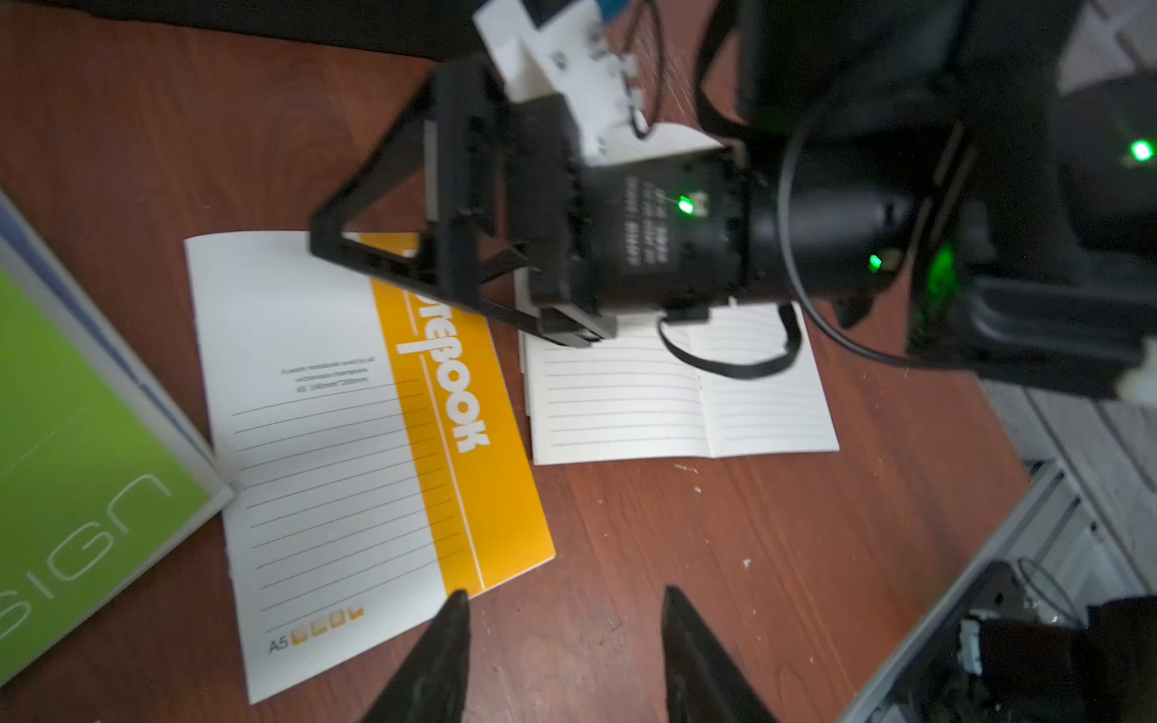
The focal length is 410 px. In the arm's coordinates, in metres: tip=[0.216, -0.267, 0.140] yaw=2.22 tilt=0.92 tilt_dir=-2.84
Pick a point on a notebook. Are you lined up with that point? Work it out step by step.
Notebook: at (387, 508)
Spot straight below the gripper: (466, 571)
Error right in the picture ≈ -0.042 m
Error up in the picture ≈ 0.028 m
Picture right, in the arm's axes = (cos(yaw), sin(yaw)) = (cos(2.22), sin(2.22)) = (-0.605, 0.797)
Picture up, in the arm's axes = (-sin(yaw), cos(yaw)) = (-0.797, -0.605)
Move = error right * picture right + error up * picture up = -0.042 * (-0.605, 0.797) + 0.028 * (-0.797, -0.605) = (0.003, -0.050) m
Target = tip + move = (0.216, -0.267) + (0.003, -0.050) = (0.219, -0.317) m
Distance to move = sqrt(0.003^2 + (-0.050)^2) = 0.050 m
Lined up (within 0.02 m)? 0.050 >= 0.02, so no
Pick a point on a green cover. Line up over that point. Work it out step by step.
Green cover: at (98, 493)
Spot straight below the gripper: (466, 571)
Error right in the picture ≈ -0.141 m
Error up in the picture ≈ 0.029 m
Picture right, in the arm's axes = (cos(yaw), sin(yaw)) = (cos(2.22), sin(2.22)) = (-0.605, 0.797)
Picture up, in the arm's axes = (-sin(yaw), cos(yaw)) = (-0.797, -0.605)
Move = error right * picture right + error up * picture up = -0.141 * (-0.605, 0.797) + 0.029 * (-0.797, -0.605) = (0.062, -0.130) m
Target = tip + move = (0.216, -0.267) + (0.062, -0.130) = (0.278, -0.397) m
Distance to move = sqrt(0.062^2 + (-0.130)^2) = 0.144 m
Lined up before moving (within 0.02 m)? 0.144 >= 0.02, so no
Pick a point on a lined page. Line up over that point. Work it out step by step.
Lined page: at (612, 400)
Spot straight below the gripper: (466, 571)
Error right in the picture ≈ 0.085 m
Error up in the picture ≈ 0.094 m
Picture right, in the arm's axes = (cos(yaw), sin(yaw)) = (cos(2.22), sin(2.22)) = (-0.605, 0.797)
Picture up, in the arm's axes = (-sin(yaw), cos(yaw)) = (-0.797, -0.605)
Move = error right * picture right + error up * picture up = 0.085 * (-0.605, 0.797) + 0.094 * (-0.797, -0.605) = (-0.126, 0.011) m
Target = tip + move = (0.216, -0.267) + (-0.126, 0.011) = (0.090, -0.256) m
Distance to move = sqrt((-0.126)^2 + 0.011^2) = 0.126 m
Lined up before moving (within 0.02 m)? 0.126 >= 0.02, so no
